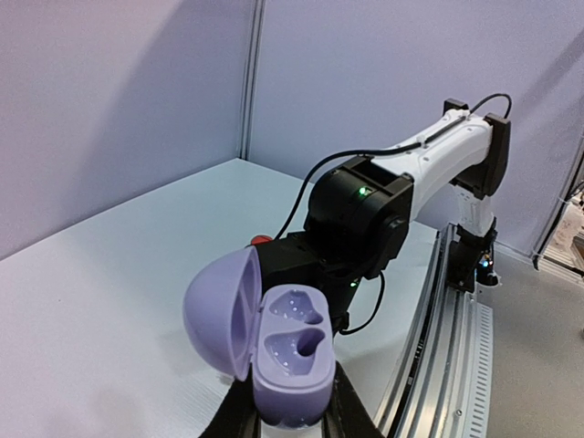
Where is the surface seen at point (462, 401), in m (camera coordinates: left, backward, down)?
(-0.251, -0.348, 0.271)

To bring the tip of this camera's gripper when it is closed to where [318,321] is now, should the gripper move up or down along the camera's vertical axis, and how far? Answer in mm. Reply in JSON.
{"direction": "up", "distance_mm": 22}

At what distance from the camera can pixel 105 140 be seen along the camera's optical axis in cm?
60.6

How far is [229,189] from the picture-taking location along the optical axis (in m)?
0.842

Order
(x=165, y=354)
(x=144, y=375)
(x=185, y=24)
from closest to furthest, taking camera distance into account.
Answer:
(x=144, y=375) → (x=165, y=354) → (x=185, y=24)

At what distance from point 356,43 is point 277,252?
769mm

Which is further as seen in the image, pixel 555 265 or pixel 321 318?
pixel 555 265

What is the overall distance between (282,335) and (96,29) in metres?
0.688

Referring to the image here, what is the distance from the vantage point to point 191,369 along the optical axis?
0.364 meters

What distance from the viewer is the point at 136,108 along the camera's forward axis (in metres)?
0.649

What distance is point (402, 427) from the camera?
12.49 inches

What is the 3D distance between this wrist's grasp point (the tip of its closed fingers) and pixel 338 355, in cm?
36.7

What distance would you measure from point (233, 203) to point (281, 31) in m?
0.568

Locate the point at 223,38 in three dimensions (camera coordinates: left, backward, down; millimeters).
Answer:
(194, -797, -516)

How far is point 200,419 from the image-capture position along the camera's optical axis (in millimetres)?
304

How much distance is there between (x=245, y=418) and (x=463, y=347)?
1.694ft

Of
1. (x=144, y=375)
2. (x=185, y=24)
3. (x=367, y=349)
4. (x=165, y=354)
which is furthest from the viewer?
(x=185, y=24)

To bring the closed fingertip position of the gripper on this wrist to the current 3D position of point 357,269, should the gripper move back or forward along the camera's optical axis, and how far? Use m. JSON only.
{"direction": "forward", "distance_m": 0.152}

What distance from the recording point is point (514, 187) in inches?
27.30

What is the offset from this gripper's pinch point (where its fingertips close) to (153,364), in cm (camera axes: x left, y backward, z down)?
(18.3, -26.5, 14.8)

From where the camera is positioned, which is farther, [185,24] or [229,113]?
[229,113]

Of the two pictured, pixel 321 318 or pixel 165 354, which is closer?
pixel 321 318

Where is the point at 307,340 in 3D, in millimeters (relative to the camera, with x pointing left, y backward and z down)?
(-5, -81, 35)

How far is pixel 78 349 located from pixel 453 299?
0.661 meters

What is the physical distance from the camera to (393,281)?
0.585 m

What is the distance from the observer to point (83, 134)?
0.548 meters

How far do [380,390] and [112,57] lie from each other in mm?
786
